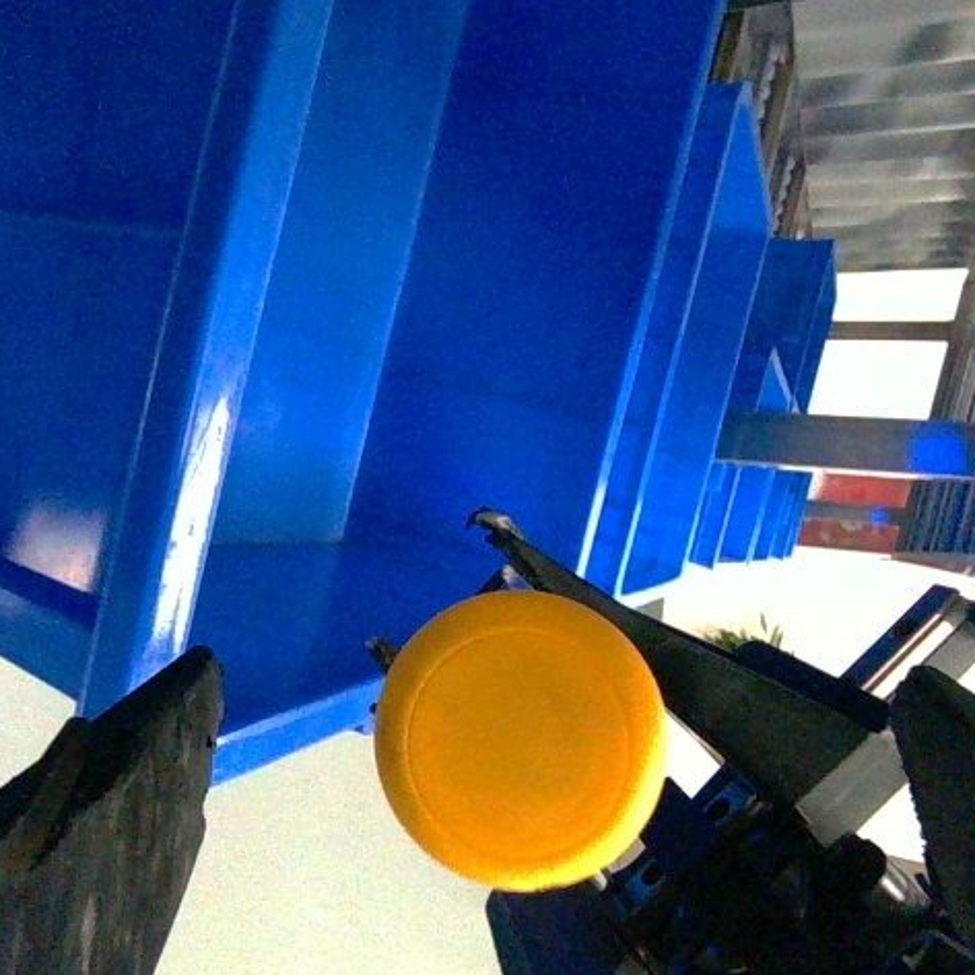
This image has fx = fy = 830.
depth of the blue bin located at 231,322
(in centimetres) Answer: 19.3 centimetres
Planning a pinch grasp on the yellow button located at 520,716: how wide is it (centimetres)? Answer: 3.8 centimetres
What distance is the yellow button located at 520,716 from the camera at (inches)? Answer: 4.3 inches
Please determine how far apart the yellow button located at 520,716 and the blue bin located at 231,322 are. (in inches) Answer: 5.0 inches
